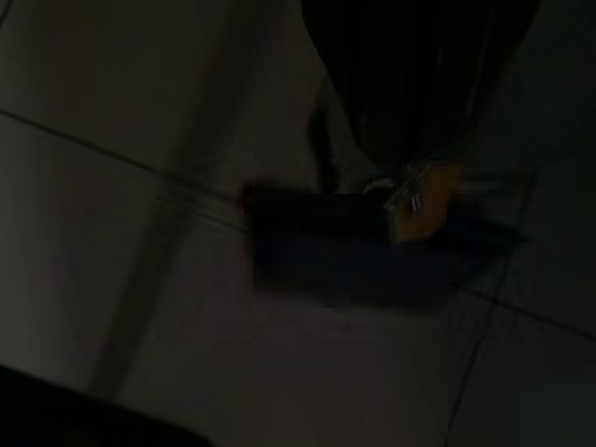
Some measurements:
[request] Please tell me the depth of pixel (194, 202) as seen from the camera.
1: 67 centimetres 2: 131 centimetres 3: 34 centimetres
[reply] 1: 67 centimetres
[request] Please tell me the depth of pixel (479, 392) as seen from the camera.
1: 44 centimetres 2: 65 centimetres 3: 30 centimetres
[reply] 2: 65 centimetres
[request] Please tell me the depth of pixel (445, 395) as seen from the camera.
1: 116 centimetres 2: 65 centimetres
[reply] 2: 65 centimetres
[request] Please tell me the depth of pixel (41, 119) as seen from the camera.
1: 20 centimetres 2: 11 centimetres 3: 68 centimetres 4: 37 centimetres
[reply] 3: 68 centimetres
